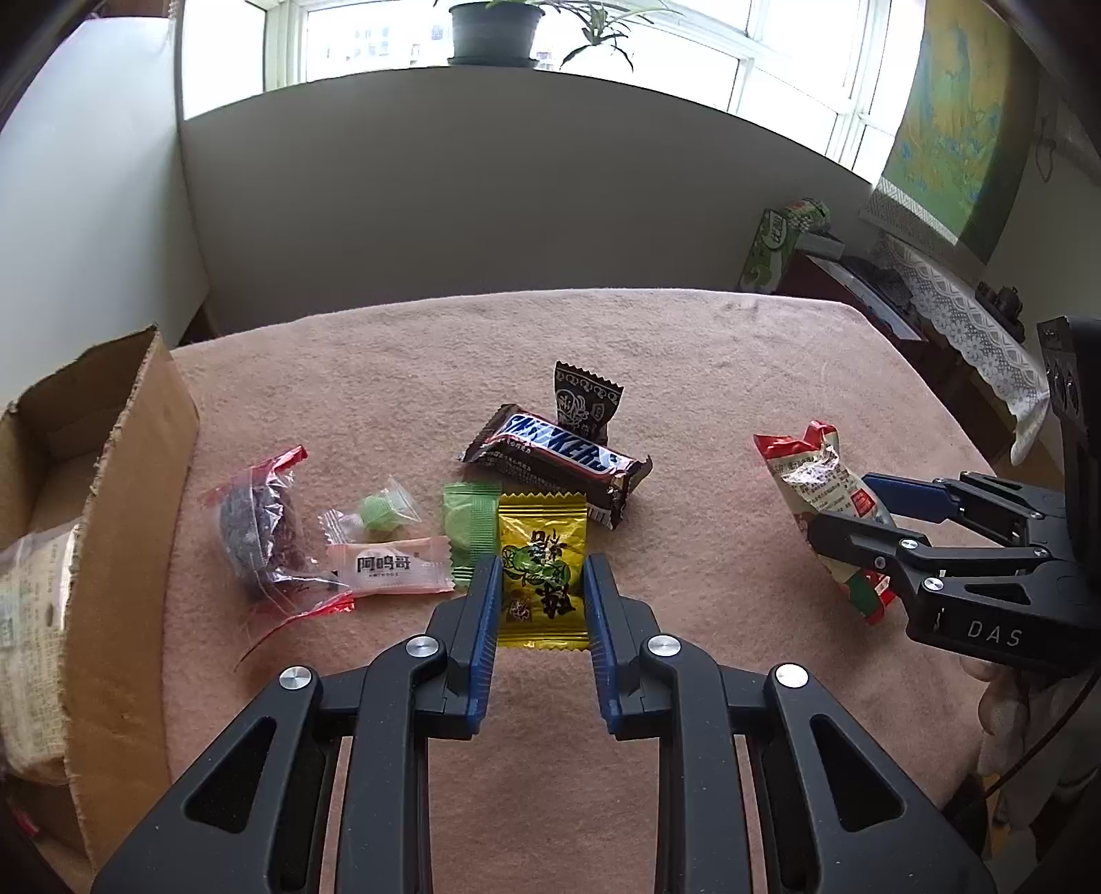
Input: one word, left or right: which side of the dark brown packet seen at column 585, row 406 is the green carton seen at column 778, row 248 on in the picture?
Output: right
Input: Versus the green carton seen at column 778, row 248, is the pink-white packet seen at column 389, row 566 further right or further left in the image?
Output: left
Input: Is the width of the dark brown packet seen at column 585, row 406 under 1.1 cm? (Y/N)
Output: N.
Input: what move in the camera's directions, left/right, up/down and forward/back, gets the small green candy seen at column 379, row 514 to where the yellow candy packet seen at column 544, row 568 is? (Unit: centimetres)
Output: right: 6.3, down: 1.0 and back: 3.3
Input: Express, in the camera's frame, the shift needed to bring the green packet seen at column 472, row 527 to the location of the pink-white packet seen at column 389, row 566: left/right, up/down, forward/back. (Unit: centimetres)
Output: left: 2.9, down: 1.3 and back: 1.7
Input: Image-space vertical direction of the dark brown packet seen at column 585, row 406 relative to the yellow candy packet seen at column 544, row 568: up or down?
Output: up
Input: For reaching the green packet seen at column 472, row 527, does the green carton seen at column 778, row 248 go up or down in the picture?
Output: down
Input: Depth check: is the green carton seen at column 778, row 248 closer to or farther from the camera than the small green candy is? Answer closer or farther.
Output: farther
